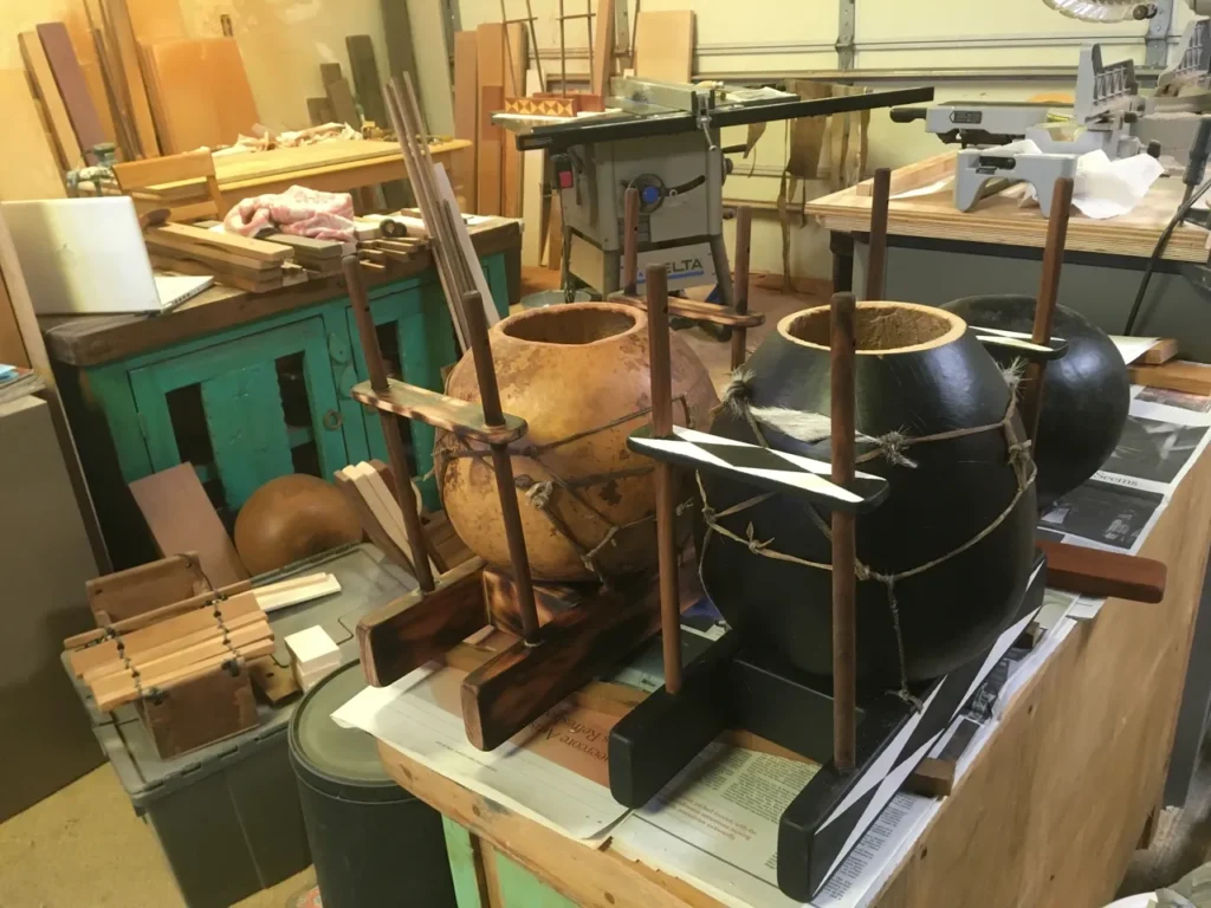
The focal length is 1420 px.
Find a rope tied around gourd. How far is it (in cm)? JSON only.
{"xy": [879, 448], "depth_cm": 119.8}
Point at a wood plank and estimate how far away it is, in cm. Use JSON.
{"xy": [554, 663], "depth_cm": 144.7}
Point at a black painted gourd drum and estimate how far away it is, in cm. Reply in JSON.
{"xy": [911, 524], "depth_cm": 121.9}
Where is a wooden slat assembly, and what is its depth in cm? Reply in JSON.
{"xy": [440, 412], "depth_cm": 137.6}
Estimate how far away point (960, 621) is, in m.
1.264
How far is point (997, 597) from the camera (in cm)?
127.8
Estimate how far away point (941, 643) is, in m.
1.270
